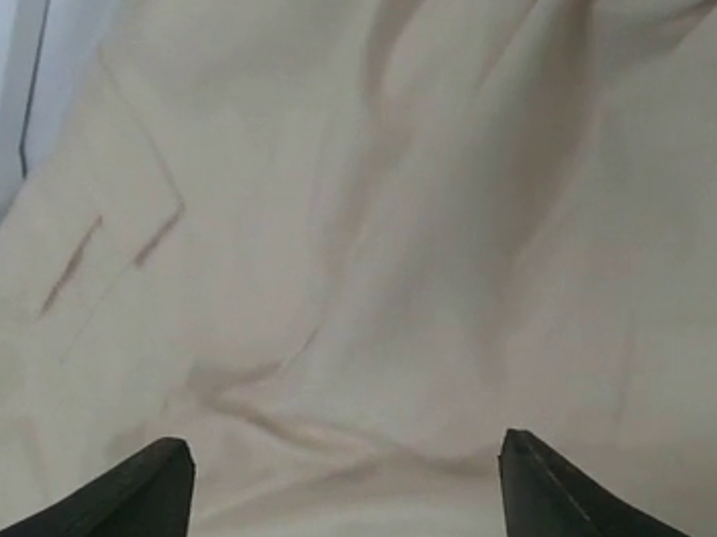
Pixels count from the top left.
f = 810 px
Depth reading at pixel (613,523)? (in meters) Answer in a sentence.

It's about 0.095 meters away.

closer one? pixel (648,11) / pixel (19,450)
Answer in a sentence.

That would be pixel (648,11).

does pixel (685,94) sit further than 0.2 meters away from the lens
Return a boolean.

True

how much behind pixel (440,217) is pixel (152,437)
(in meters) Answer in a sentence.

I'd say 0.150 meters.

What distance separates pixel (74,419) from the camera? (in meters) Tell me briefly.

Roughly 0.553 meters.

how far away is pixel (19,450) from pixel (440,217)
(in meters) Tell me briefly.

About 0.448 meters, straight-line.

